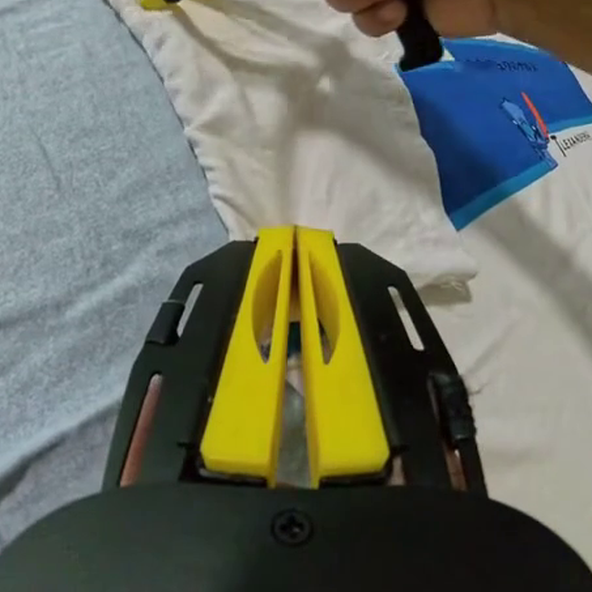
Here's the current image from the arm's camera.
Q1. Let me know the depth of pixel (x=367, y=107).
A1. Approximately 23.0 cm.

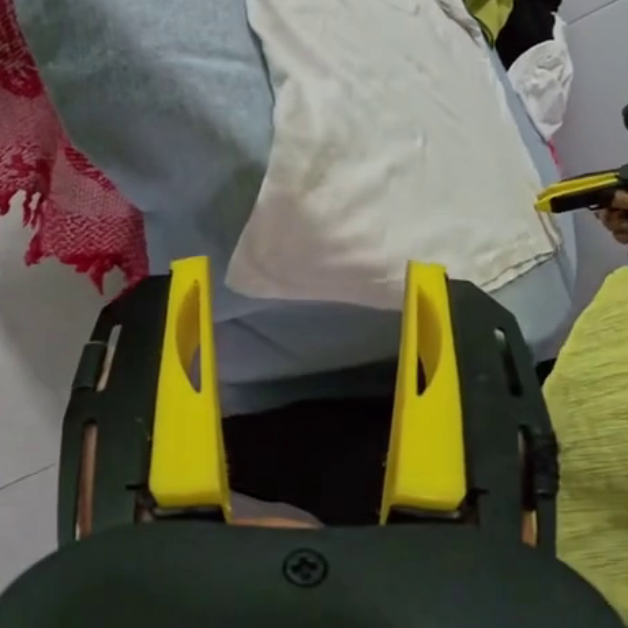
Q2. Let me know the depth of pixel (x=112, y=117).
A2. Approximately 15.9 cm.

